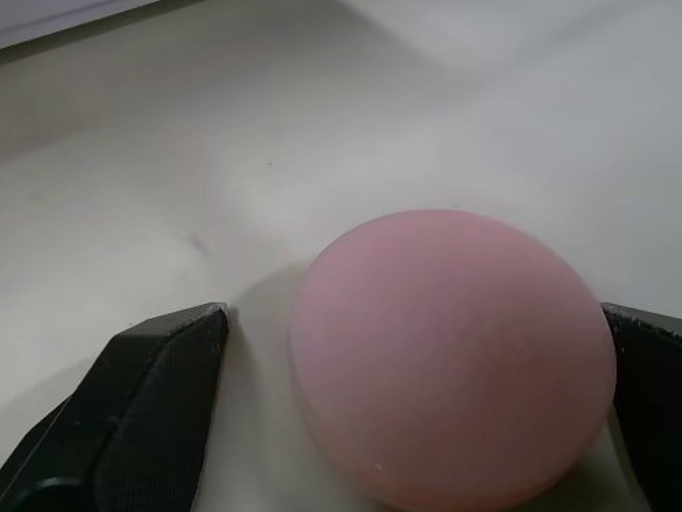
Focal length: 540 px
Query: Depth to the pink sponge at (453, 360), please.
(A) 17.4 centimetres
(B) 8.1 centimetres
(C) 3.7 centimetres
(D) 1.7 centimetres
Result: B
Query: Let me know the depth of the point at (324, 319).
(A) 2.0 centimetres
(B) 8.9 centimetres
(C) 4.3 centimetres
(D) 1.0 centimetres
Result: B
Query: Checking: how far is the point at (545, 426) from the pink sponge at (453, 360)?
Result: 1.6 centimetres
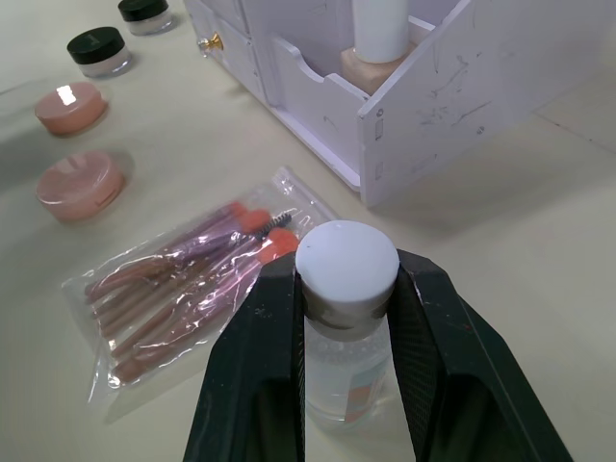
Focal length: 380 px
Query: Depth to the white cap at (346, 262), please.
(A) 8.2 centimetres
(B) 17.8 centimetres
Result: A
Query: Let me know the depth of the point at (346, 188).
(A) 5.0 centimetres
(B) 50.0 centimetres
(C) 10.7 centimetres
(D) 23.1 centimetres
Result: D
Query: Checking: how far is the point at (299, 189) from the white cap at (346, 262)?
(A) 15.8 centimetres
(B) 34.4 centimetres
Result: A
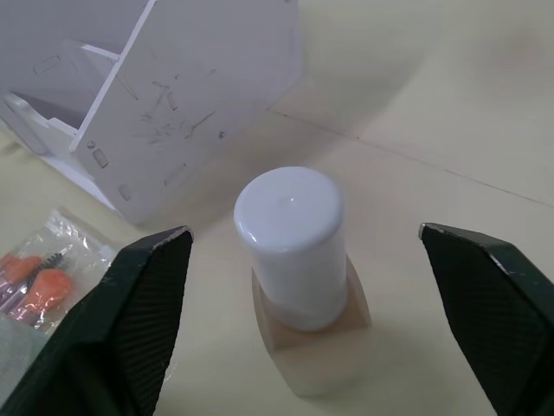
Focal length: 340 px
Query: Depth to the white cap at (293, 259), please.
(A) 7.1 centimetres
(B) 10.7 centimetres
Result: A
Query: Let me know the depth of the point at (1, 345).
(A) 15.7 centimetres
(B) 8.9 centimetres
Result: B
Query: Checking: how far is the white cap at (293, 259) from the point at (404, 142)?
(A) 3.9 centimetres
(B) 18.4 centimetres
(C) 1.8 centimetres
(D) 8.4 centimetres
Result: B
